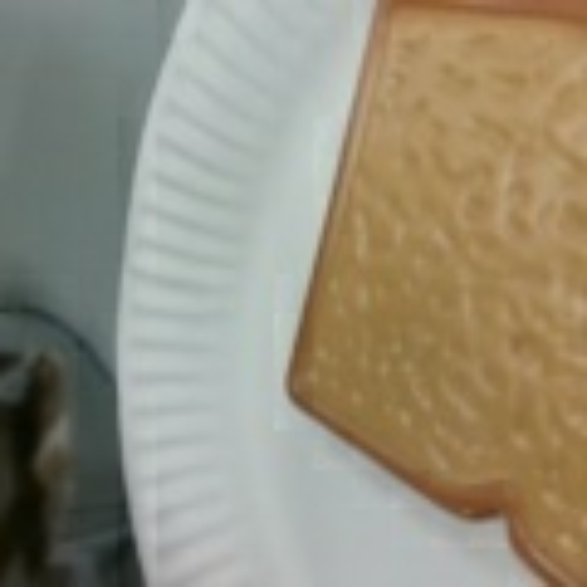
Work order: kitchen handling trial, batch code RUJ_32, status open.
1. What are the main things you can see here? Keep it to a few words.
Bread slice, white ridged plate
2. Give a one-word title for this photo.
Breakfast
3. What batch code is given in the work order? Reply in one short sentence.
The batch code is RUJ_32.
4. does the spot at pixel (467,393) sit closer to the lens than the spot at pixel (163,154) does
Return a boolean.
true
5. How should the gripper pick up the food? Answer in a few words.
Gently, by its edges
